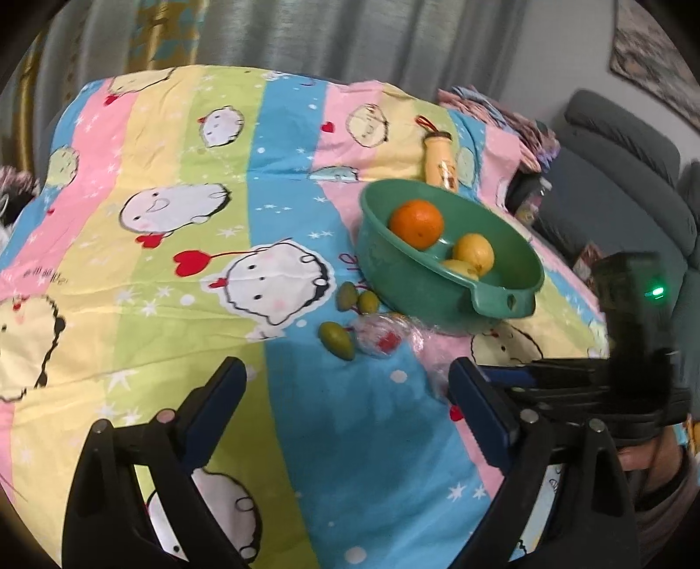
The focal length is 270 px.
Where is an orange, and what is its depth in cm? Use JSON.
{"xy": [416, 222], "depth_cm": 29.6}
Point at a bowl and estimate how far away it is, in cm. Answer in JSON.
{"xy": [409, 279], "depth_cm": 19.9}
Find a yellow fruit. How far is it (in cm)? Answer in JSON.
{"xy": [472, 247], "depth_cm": 29.2}
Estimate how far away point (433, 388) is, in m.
0.187
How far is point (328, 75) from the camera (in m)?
0.709
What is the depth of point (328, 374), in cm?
18.1
